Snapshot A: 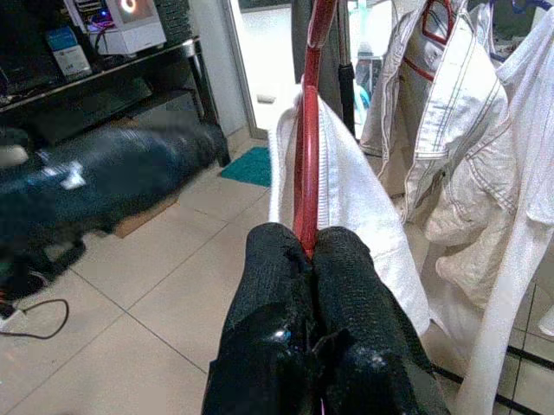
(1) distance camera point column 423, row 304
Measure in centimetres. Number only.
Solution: 17.1
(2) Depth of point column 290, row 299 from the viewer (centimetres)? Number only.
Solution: 6.4
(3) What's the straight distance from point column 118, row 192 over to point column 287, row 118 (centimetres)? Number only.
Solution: 6.2
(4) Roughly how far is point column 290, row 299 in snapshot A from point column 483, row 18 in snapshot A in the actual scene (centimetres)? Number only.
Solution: 59.1
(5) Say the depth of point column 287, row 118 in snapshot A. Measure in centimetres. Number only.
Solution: 12.4
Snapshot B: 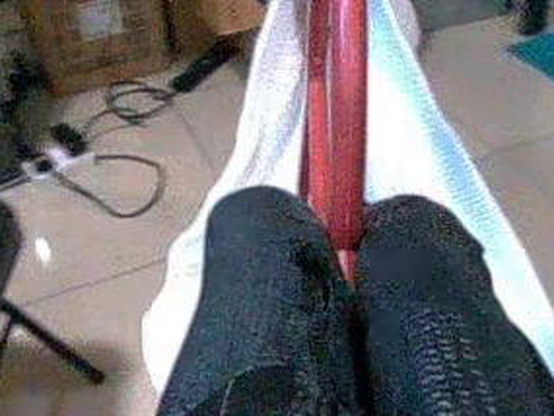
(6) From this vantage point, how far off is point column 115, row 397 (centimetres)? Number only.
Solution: 113.5
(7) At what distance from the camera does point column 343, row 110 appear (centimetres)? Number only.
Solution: 9.6
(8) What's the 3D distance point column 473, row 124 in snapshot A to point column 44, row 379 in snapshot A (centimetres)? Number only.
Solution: 135.8
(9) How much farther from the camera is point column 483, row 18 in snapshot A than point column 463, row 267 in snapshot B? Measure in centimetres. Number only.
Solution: 42.0
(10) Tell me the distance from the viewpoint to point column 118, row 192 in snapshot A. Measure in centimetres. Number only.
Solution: 11.0
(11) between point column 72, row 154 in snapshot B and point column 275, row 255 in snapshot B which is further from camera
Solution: point column 72, row 154 in snapshot B
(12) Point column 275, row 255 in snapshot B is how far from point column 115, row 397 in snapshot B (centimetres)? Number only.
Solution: 111.4
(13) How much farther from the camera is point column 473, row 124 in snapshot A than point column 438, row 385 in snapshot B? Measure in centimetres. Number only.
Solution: 40.6
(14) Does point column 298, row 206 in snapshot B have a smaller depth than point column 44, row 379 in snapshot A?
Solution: yes
